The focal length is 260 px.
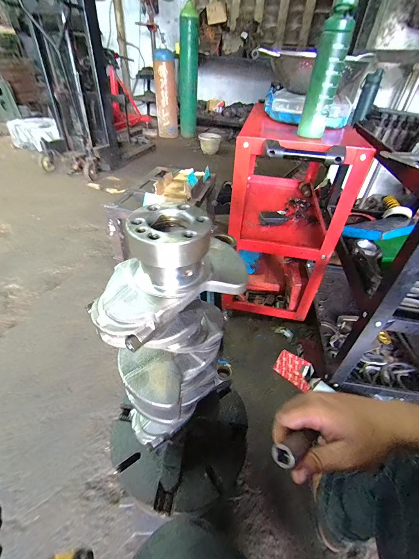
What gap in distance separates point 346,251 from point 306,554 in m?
0.790

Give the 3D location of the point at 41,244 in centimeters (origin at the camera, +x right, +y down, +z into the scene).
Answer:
(-95.5, -19.8, 146.8)

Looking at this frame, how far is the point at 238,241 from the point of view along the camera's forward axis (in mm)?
857

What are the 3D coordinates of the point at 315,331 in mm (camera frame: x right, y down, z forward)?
(415, 203, 1016)

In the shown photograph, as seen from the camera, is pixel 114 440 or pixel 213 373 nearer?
pixel 213 373

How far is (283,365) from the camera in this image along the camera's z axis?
922mm

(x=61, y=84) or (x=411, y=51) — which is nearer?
(x=411, y=51)

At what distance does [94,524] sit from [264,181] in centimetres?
139.2

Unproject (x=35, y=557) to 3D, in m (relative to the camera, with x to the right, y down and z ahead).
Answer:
(-0.377, 0.603, 0.561)

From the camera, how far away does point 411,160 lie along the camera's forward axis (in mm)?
566

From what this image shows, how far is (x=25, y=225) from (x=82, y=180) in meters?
0.738

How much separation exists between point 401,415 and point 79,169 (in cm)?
257.0

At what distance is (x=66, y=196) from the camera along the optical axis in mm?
1910

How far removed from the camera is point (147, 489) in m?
0.497

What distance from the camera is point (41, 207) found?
1778 millimetres

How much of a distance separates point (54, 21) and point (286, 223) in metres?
2.273

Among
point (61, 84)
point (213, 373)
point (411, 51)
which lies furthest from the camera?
point (61, 84)

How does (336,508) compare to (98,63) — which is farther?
(98,63)

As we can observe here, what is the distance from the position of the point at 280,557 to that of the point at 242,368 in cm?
46.5

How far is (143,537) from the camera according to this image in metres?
0.602

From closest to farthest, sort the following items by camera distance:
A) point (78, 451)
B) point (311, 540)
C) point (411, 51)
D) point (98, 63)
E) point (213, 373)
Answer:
point (213, 373), point (311, 540), point (78, 451), point (411, 51), point (98, 63)

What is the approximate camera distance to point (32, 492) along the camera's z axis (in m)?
0.653

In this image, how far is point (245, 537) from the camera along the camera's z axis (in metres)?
0.602
